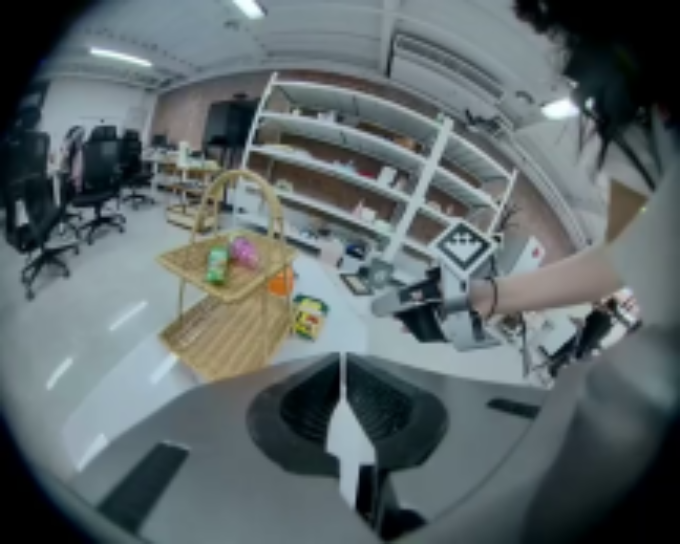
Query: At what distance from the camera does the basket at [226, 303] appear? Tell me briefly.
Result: Depth: 5.7 in.
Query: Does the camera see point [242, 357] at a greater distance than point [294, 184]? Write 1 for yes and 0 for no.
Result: 0
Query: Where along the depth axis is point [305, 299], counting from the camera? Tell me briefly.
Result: I'd estimate 20.9 in.
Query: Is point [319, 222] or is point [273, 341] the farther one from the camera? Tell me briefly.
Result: Point [319, 222] is further.
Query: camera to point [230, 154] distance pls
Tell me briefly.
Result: I'd estimate 72.4 in.
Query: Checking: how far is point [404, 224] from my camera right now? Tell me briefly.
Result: Around 61.6 in.
